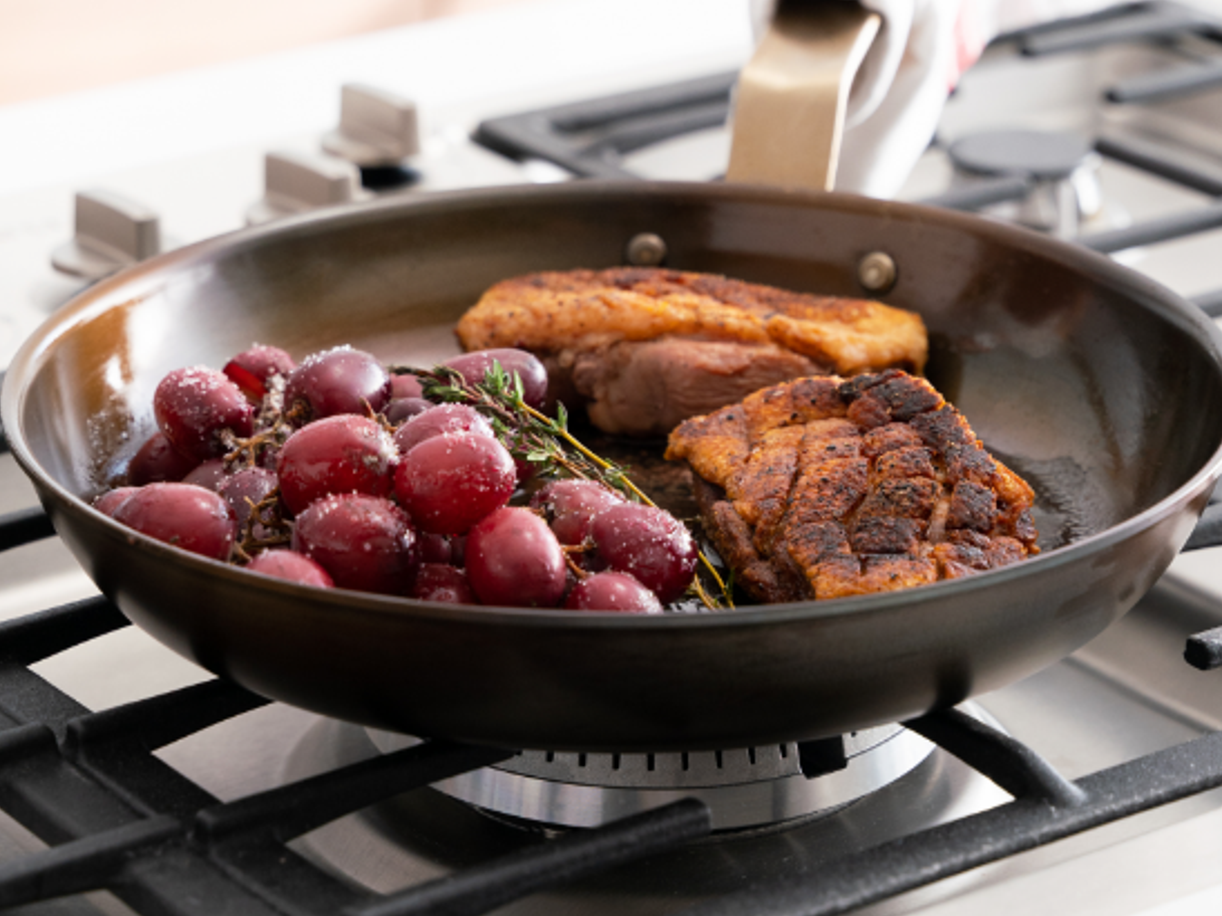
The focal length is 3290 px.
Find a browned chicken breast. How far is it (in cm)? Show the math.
Pixel: (682, 338)
Opposite edges: (459, 334), (923, 342)
Size in the image = √((923 - 459)² + (342 - 334)²) = 464 px
Real size ≈ 10.9 cm
Distance from the camera = focal length × real size / size in the image = 3290 × 10.9 / 464 = 77.3 cm
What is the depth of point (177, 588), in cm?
60.0
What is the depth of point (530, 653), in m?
0.577
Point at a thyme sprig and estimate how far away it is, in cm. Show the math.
Pixel: (546, 443)
Opposite edges: (398, 367), (729, 581)
Size in the image = √((729 - 398)² + (581 - 367)²) = 394 px
Real size ≈ 8.3 cm
Distance from the camera = focal length × real size / size in the image = 3290 × 8.3 / 394 = 69.3 cm
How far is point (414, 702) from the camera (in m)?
0.592
